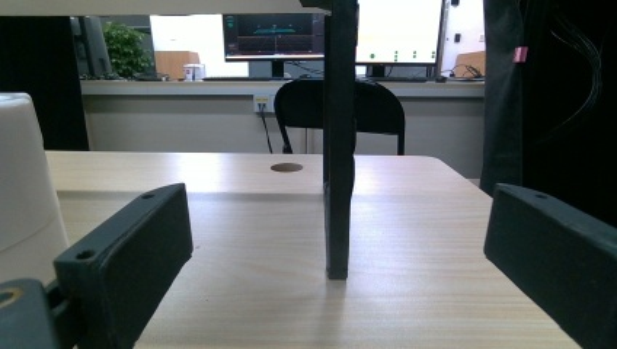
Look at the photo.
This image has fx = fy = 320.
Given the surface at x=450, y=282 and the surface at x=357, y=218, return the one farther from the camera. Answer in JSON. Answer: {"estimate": "surface at x=357, y=218"}
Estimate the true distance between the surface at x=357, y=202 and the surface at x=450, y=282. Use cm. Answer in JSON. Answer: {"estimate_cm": 16.4}
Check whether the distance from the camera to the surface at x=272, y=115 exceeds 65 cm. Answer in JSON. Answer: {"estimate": true}
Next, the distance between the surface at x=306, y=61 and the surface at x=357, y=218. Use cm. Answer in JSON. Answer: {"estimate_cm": 174.4}
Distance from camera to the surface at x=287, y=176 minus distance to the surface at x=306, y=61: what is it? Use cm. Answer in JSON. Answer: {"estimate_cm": -144.9}
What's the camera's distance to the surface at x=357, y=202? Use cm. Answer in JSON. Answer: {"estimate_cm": 38.9}
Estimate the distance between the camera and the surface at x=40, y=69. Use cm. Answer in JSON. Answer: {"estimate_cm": 121.5}
